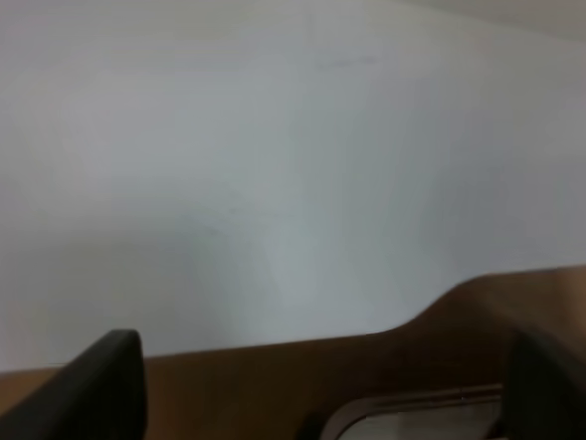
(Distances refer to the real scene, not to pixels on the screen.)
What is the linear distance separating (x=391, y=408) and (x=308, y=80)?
179 millimetres

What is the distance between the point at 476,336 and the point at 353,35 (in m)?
0.175

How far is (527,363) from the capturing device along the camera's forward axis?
0.110 metres

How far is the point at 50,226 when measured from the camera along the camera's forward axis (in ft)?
1.050

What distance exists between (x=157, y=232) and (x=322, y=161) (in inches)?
3.76

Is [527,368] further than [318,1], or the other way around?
[318,1]

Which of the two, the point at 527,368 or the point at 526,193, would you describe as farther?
the point at 526,193

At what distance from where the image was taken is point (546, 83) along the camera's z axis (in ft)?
1.089

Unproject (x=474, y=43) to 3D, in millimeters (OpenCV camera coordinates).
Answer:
(100, -97, 333)

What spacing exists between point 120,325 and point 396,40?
0.212 m

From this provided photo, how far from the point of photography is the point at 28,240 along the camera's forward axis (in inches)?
12.56

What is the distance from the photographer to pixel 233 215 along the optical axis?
12.67 inches

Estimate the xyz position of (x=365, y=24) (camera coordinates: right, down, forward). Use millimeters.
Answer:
(40, -108, 334)

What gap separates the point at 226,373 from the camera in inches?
12.32

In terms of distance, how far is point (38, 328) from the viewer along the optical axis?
31.4 cm

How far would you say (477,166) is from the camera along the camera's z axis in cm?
32.7

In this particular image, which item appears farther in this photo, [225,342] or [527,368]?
[225,342]

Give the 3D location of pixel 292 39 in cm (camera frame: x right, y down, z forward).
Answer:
(0.0, -9.9, 33.2)

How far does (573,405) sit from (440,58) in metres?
0.268

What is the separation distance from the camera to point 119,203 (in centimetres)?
32.2
